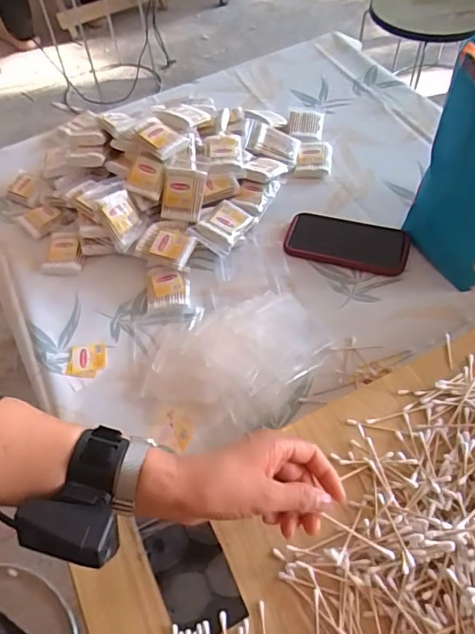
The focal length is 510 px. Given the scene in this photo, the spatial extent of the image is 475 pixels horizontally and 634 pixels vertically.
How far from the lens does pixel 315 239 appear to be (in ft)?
2.44

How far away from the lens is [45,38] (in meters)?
2.18

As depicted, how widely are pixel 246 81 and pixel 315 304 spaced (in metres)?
0.55

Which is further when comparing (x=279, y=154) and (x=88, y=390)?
(x=279, y=154)

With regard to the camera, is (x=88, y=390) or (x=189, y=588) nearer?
(x=189, y=588)

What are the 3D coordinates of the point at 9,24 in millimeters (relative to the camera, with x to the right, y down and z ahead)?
(-972, -1242, 2157)

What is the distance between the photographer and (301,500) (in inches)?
15.51

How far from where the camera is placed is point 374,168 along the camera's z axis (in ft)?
2.78

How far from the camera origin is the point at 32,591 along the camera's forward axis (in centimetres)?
92.8

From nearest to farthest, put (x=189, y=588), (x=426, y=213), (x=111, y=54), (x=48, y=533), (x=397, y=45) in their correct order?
(x=48, y=533) < (x=189, y=588) < (x=426, y=213) < (x=397, y=45) < (x=111, y=54)

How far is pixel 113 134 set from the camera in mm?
751

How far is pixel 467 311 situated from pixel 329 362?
0.20m

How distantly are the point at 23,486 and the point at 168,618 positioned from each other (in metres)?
0.17

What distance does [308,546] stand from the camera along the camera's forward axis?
45.5 cm

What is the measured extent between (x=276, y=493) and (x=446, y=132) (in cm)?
50.0

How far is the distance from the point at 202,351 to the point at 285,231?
257mm

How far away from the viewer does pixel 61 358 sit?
2.158ft

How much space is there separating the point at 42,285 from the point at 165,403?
0.910 feet

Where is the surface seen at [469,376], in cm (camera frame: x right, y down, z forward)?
(24.7, 6.3, 54.0)

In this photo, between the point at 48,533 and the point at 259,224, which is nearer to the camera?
the point at 48,533

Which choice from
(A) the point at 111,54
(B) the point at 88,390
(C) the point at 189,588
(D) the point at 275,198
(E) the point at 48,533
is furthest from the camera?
(A) the point at 111,54

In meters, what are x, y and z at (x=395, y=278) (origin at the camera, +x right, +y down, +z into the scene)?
(0.221, -0.054, 0.709)

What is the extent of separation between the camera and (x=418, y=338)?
64.9cm
